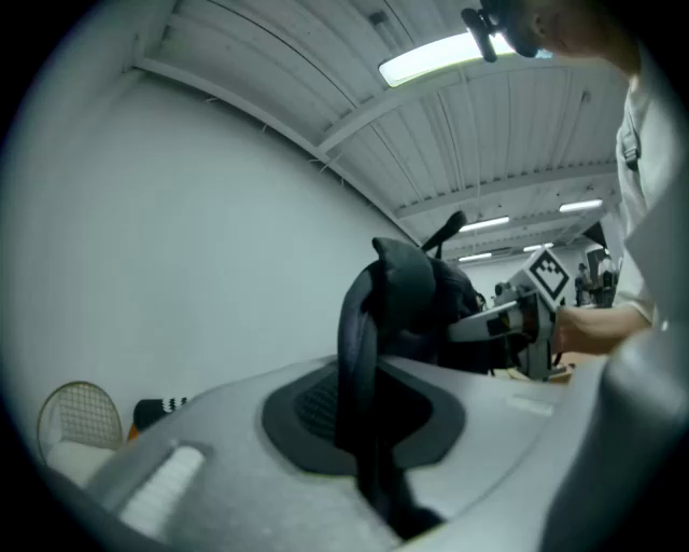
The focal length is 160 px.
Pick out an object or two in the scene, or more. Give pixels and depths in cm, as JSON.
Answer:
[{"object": "strap", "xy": [352, 346], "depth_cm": 8.9}]

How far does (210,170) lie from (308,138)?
117.9 centimetres

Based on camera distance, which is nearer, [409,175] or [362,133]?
[362,133]

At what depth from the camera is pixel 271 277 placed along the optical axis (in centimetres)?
132.9

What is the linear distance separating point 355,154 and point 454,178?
5.912 feet

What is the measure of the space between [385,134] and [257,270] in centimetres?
223.0

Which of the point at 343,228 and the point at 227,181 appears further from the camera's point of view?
the point at 343,228

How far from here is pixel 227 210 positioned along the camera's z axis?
3.607 ft

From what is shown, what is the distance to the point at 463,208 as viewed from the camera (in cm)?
293.1

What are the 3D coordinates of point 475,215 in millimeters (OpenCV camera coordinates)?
(2928, -1396, 3075)

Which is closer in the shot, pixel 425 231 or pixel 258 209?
pixel 258 209

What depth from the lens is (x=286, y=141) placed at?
5.444ft

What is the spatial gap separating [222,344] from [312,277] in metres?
1.022

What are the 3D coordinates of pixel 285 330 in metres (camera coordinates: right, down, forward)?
(-0.548, 0.482, 1.329)

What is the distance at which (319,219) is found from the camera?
1.898 meters

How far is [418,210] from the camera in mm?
3103

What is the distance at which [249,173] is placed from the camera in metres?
1.267

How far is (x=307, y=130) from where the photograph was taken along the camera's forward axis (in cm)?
157.0
